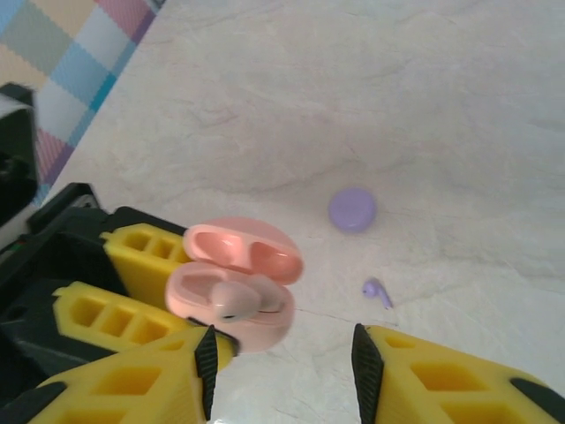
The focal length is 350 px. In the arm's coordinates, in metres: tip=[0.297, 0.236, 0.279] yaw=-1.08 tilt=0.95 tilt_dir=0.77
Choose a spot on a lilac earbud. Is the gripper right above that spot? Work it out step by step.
Lilac earbud: at (372, 288)
Spot straight below the gripper: (386, 365)
Error right in the picture ~ -0.003 m
Error up in the picture ~ 0.069 m
Picture right, in the arm's axes = (cos(yaw), sin(yaw)) = (cos(-1.08), sin(-1.08)) = (0.471, -0.882)
Picture up, in the arm's axes = (-sin(yaw), cos(yaw)) = (0.882, 0.471)
Move = error right * picture right + error up * picture up = -0.003 * (0.471, -0.882) + 0.069 * (0.882, 0.471) = (0.059, 0.035) m
Goal = tip + move = (0.297, 0.236) + (0.059, 0.035) = (0.356, 0.271) m
Distance to move = sqrt(0.059**2 + 0.035**2) = 0.069 m
Lined up (within 0.02 m)? 0.069 >= 0.02, so no
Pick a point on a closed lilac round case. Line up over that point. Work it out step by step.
Closed lilac round case: at (352, 209)
Spot straight below the gripper: (386, 365)
Error right in the picture ~ -0.013 m
Error up in the picture ~ 0.151 m
Picture right, in the arm's axes = (cos(yaw), sin(yaw)) = (cos(-1.08), sin(-1.08)) = (0.471, -0.882)
Picture up, in the arm's axes = (-sin(yaw), cos(yaw)) = (0.882, 0.471)
Move = error right * picture right + error up * picture up = -0.013 * (0.471, -0.882) + 0.151 * (0.882, 0.471) = (0.127, 0.083) m
Goal = tip + move = (0.297, 0.236) + (0.127, 0.083) = (0.424, 0.319) m
Distance to move = sqrt(0.127**2 + 0.083**2) = 0.152 m
Lined up before the move (within 0.02 m)? 0.152 >= 0.02, so no
